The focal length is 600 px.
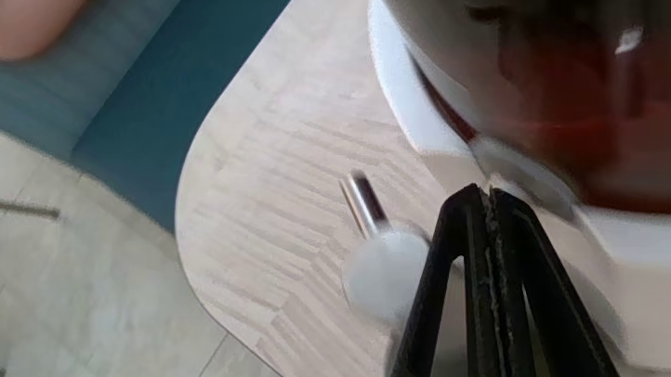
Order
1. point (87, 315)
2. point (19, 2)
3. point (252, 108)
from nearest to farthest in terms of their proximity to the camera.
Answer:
1. point (252, 108)
2. point (19, 2)
3. point (87, 315)

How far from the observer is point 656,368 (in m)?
0.309

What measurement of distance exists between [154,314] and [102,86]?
640mm

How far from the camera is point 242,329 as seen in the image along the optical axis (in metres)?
0.472

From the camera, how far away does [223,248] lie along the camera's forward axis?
1.668ft

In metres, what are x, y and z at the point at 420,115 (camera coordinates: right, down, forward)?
(0.025, -0.021, 0.172)

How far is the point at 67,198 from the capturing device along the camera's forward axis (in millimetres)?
1910

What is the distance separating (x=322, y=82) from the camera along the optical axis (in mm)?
528

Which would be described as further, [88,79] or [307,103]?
[88,79]

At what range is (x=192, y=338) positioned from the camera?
4.878ft

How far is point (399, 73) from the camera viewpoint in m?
0.185

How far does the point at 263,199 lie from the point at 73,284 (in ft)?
4.701

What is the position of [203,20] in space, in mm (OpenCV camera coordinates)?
(-229, -297, 1142)

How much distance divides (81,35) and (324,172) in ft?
2.617

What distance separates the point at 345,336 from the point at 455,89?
12.24 inches

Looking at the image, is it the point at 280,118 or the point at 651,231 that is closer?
the point at 651,231

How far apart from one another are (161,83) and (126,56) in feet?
0.358

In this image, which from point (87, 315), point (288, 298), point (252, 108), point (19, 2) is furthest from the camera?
point (87, 315)

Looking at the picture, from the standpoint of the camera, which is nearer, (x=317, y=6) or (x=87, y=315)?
(x=317, y=6)

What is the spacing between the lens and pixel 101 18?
1135 millimetres

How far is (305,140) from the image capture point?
0.512 metres

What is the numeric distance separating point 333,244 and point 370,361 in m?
0.095

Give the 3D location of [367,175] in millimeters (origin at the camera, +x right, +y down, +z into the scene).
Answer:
(26, -9, 464)
